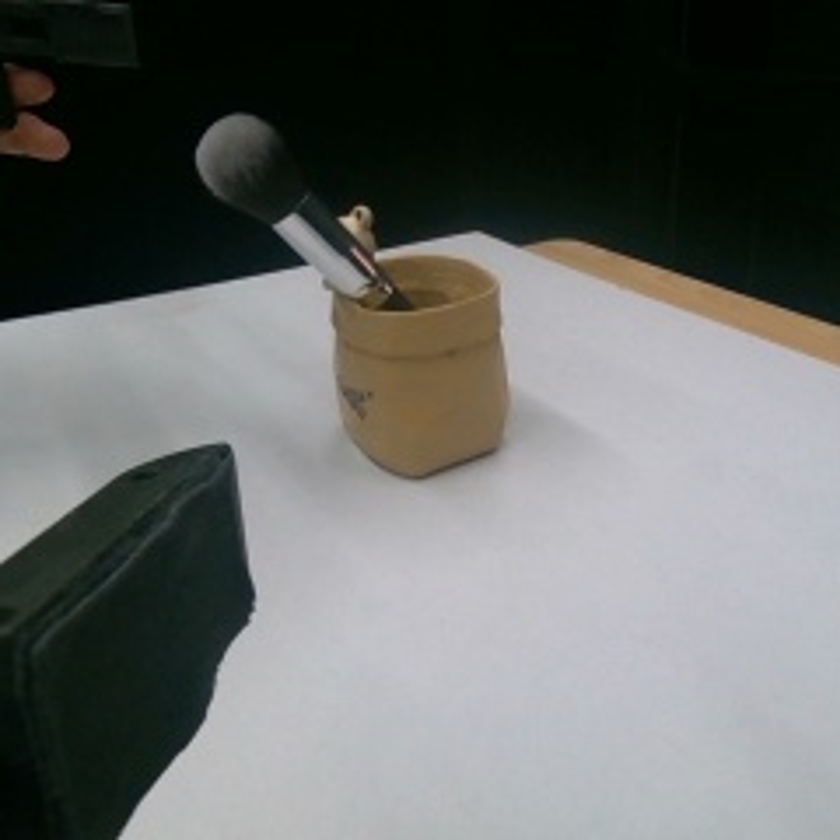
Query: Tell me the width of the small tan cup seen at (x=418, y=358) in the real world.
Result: 7 centimeters
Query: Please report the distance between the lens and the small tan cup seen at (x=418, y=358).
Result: 31 centimeters
